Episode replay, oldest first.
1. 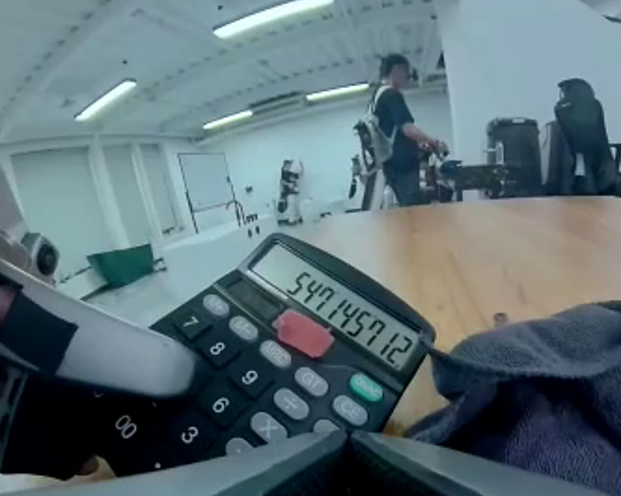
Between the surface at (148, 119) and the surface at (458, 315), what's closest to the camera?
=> That's the surface at (458, 315).
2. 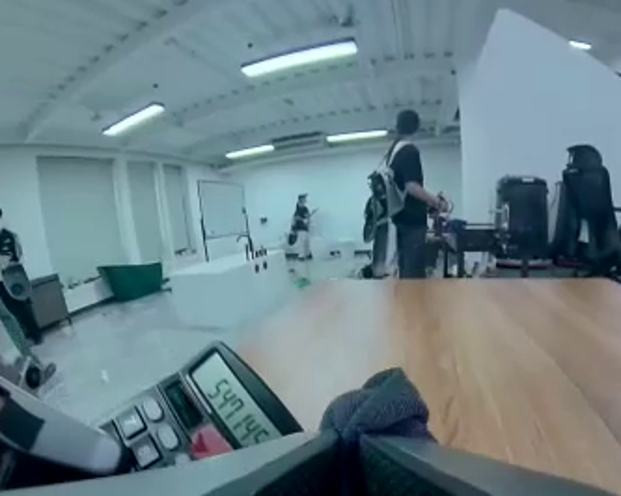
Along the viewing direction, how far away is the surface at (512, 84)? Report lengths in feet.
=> About 8.6 feet.
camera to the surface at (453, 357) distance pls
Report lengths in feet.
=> 1.2 feet from the camera.
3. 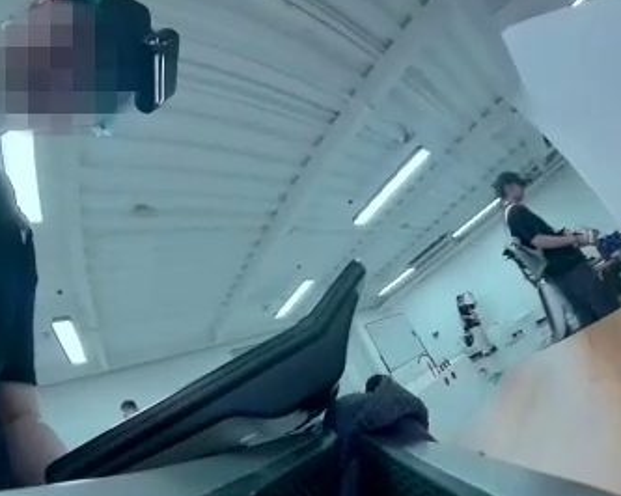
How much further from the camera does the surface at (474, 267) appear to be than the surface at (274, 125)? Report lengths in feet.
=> Close to 8.0 feet.
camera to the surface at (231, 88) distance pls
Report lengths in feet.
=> I'd say 6.1 feet.
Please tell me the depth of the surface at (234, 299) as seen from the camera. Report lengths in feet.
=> Roughly 13.5 feet from the viewpoint.
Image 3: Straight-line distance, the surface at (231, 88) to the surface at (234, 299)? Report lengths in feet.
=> It's about 9.7 feet.
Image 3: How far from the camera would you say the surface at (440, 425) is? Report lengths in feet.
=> It's 7.0 feet away.
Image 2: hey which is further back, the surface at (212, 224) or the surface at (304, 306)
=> The more distant is the surface at (212, 224).
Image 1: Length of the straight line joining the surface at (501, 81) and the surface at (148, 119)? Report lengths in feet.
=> Close to 18.5 feet.
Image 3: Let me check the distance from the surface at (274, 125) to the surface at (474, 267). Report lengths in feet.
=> ~14.2 feet
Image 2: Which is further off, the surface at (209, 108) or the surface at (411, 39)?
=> The surface at (209, 108) is the more distant one.
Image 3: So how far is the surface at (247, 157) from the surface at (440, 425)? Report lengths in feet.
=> Estimated: 9.9 feet.
